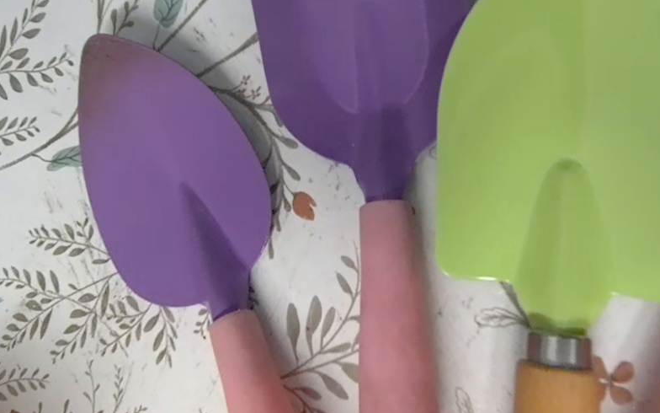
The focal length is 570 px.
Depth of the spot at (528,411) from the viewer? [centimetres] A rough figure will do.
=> Its depth is about 16 centimetres.
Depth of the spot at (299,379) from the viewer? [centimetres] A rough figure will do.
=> Its depth is about 20 centimetres.
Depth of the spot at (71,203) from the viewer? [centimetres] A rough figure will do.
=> Its depth is about 24 centimetres.
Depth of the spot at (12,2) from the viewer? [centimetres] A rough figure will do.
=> Its depth is about 26 centimetres.
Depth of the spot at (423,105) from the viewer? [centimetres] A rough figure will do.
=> Its depth is about 18 centimetres.
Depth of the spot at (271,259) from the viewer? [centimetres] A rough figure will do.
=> Its depth is about 21 centimetres.
